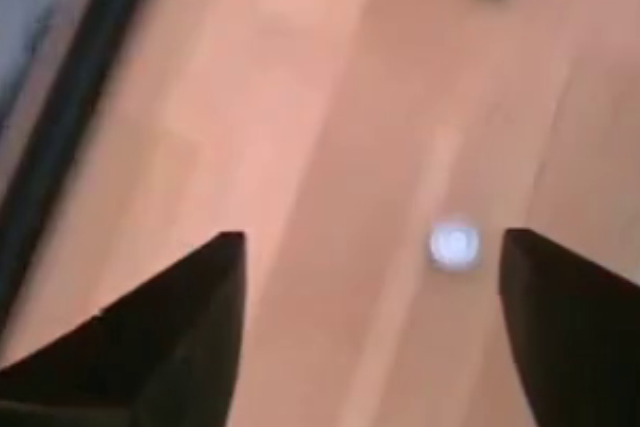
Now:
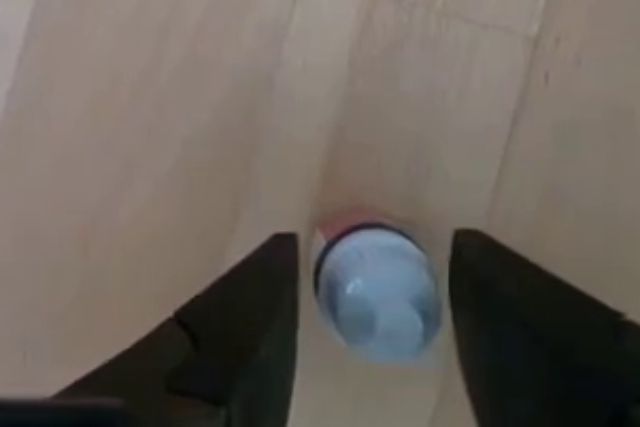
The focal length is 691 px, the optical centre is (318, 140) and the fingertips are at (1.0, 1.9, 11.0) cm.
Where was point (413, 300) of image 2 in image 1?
[474, 251]
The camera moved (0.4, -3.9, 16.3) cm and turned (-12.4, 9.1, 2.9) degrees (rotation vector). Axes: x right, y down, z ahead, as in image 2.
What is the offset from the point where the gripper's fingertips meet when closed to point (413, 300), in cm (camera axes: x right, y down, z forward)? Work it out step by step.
Same point in image 1: (474, 251)
Lens distortion: small
Corrected for the turn = (474, 251) rotated by (12.4, -9.1, -2.9) degrees = (362, 94)
Parallax in y = 94 - 300 = -206 px
Pixels from centre = 94 - 140 = -46 px
Depth = (focal length * move down - pixels from centre * move ahead) / parallax = (691 * (-3.9) - (-46) * 16.3) / (-206) = (-2694.9 - (-749.8)) / (-206) = -1945.1 / (-206) = 9.4 cm
Right of the camera = (x - centre x) * depth / focal length = (413 - 318) * 9.4 / 691 = 1.3 cm
Down from the camera = (y - centre y) * depth / focal length = (300 - 140) * 9.4 / 691 = 2.2 cm
From the fingertips = (right, down, depth) - fingertips = (1.3, 2.2, 9.4) - (1.0, 1.9, 11.0) = (0.3, 0.3, -1.6) cm
Between the fingers? yes
